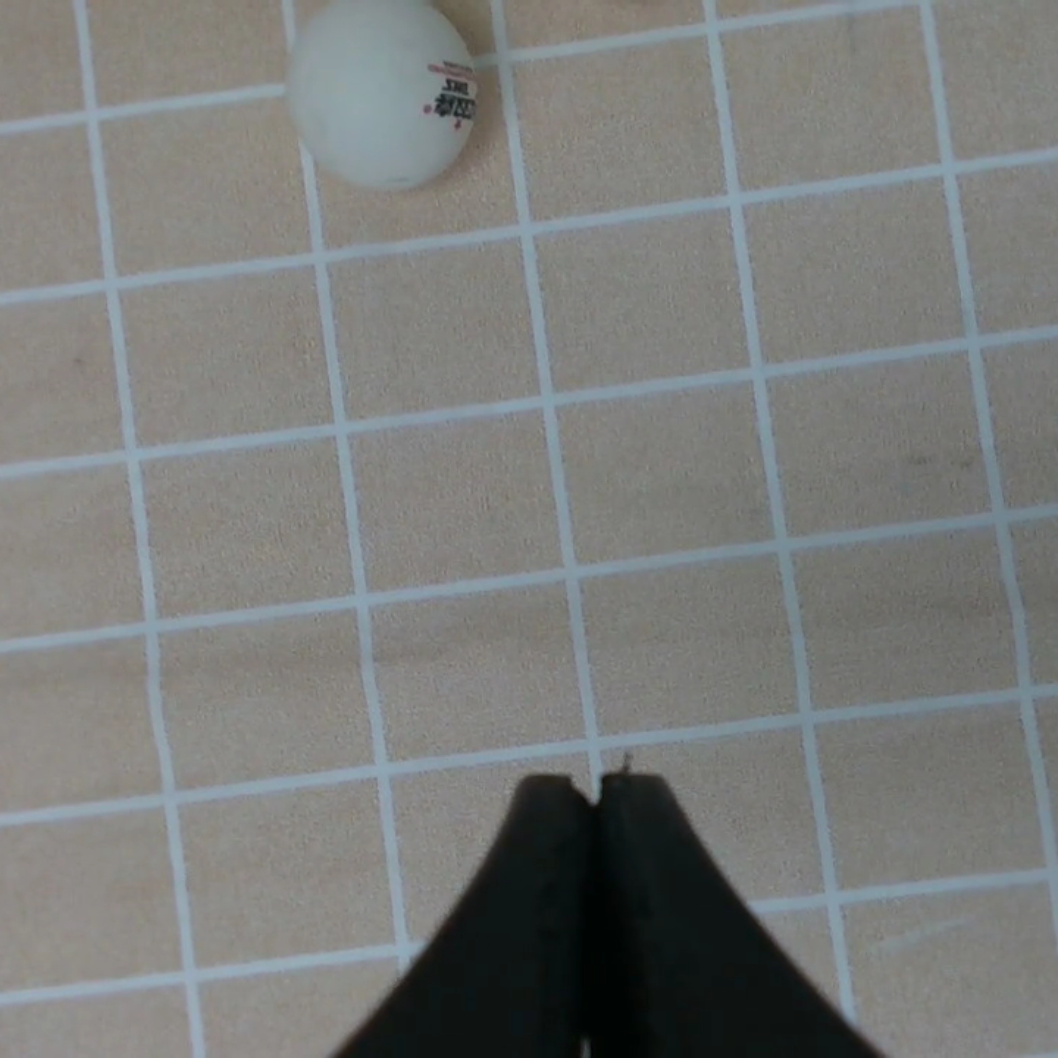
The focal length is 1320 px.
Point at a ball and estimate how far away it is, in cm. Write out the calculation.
Location: (378, 85)
Edge pixels: (287, 94), (476, 94)
Apparent span = 476 − 287 = 189 px
Real span ≈ 3.9 cm
Depth = focal length × real span / apparent span = 1320 × 3.9 / 189 = 27.2 cm
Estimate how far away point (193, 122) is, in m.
0.306
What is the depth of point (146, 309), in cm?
30.4
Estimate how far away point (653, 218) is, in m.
0.301
